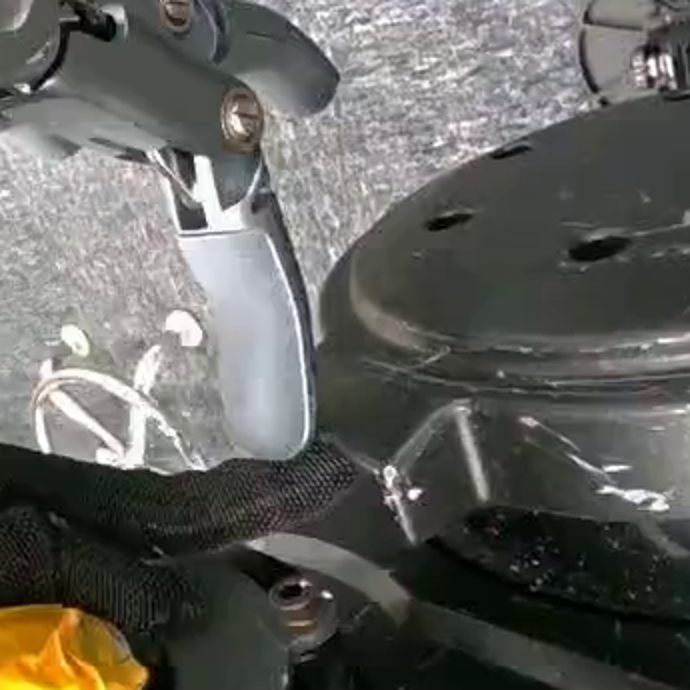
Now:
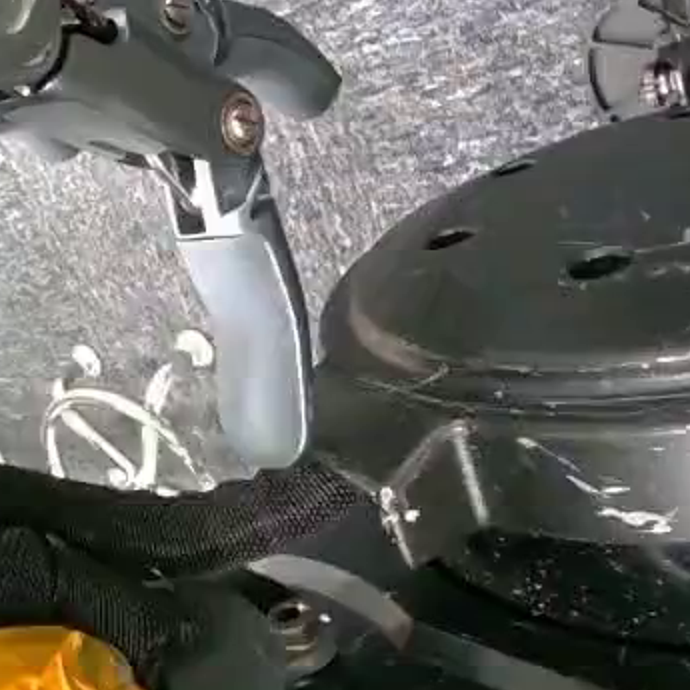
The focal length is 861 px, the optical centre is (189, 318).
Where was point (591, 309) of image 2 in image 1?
[591, 290]
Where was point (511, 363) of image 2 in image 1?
[512, 344]
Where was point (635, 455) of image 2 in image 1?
[635, 434]
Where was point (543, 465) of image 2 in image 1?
[544, 443]
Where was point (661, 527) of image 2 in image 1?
[659, 504]
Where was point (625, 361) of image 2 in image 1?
[624, 342]
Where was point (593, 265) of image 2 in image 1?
[593, 246]
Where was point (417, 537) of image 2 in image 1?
[418, 514]
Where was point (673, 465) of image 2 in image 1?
[672, 443]
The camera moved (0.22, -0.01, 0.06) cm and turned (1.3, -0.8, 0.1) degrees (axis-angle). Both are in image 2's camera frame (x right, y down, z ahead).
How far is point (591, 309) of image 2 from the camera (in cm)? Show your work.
Same point in image 1: (591, 290)
Lens distortion: small
With the camera's turn undone = (591, 290) rotated by (-1.3, 0.8, -0.1) degrees = (606, 309)
Disparity in x = 606 − 591 = 15 px
Pixels from centre = 606 − 189 = 417 px
Depth = (focal length × move right − pixels from centre × move ahead) / disparity = (861 × 0.22 − 417 × 0.06) / 15 = (189.42 − 25.02) / 15 = 164.4 / 15 = 11.0 cm
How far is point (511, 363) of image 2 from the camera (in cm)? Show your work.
Same point in image 1: (512, 344)
Lens distortion: small
With the camera's turn undone = (512, 344) rotated by (-1.3, 0.8, -0.1) degrees = (526, 363)
Disparity in x = 526 − 511 = 15 px
Pixels from centre = 526 − 189 = 337 px
Depth = (focal length × move right − pixels from centre × move ahead) / disparity = (861 × 0.22 − 337 × 0.06) / 15 = (189.42 − 20.22) / 15 = 169.2 / 15 = 11.3 cm
